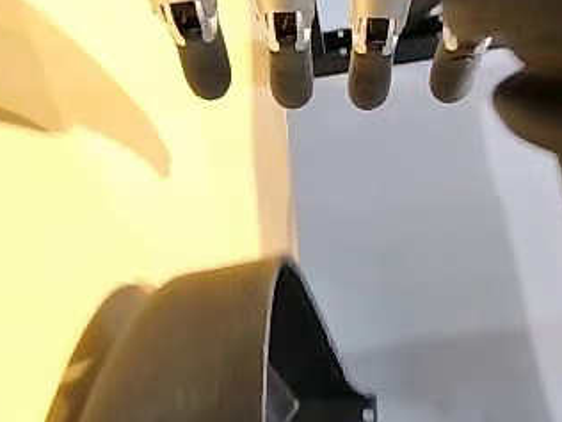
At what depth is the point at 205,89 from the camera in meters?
0.156

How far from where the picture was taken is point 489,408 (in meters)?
0.665

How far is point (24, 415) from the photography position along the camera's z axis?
112mm

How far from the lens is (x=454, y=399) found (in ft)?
2.221

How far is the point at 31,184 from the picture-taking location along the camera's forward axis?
12.2 centimetres

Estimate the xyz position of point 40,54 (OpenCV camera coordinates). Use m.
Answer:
(-0.055, -0.036, 0.129)

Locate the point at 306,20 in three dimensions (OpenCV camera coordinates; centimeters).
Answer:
(0.7, -5.3, 14.5)

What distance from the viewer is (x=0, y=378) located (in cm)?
10.8

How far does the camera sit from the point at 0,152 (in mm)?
114

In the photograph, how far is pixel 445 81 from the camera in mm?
152

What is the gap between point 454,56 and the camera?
14.2cm
